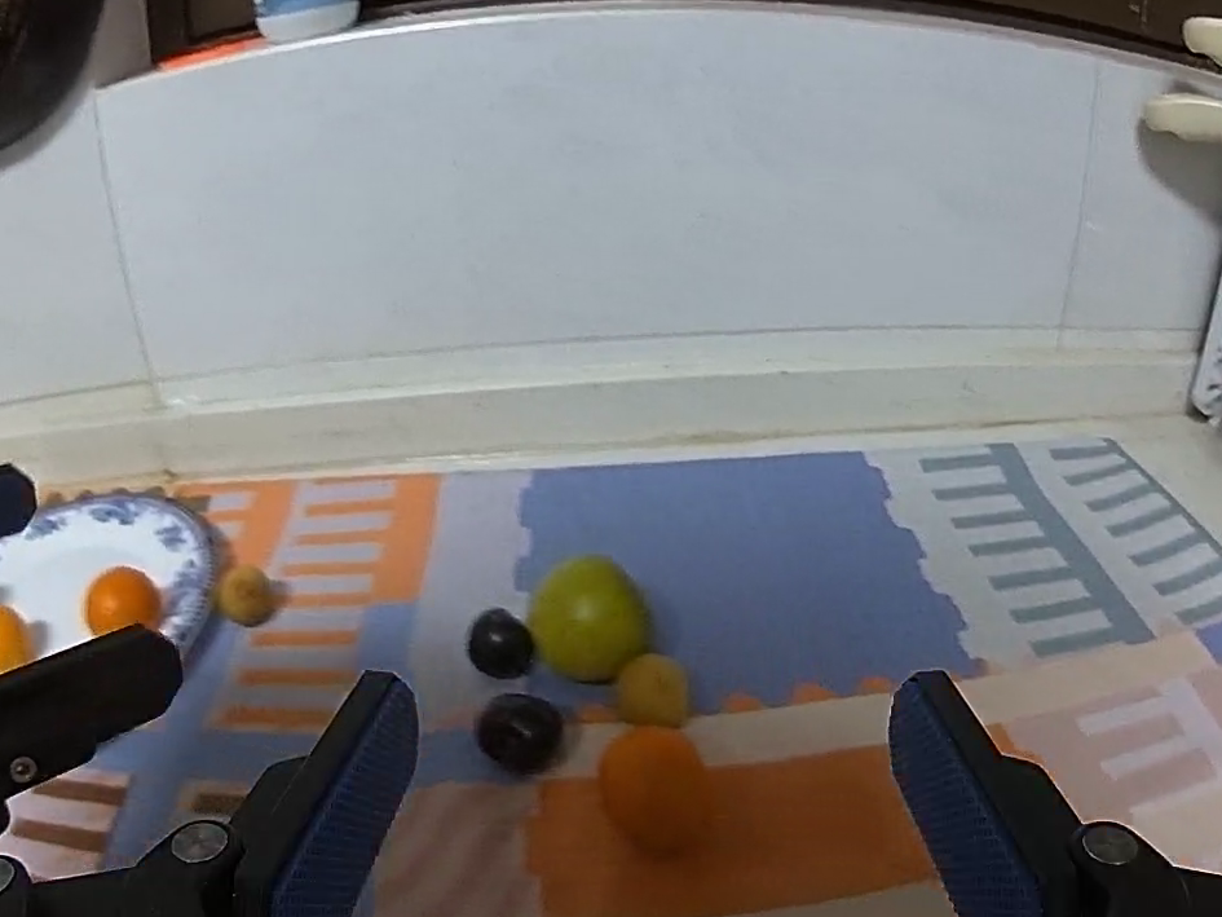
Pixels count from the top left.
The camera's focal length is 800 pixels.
(1) If a sheet slid horizontally across the camera's lens and covered the small orange fruit at (120,598) before the yellow fruit at (652,691), which side did it come in from, right or left?
Solution: left
(2) After the wrist spins the camera half a turn around its viewing axis, where would the yellow fruit at (652,691) be relative to the small orange fruit at (120,598): left or right?
Solution: left
(3) Does moving the blue-rimmed plate at (42,568) to the image centre require increasing its x-coordinate?
Solution: yes
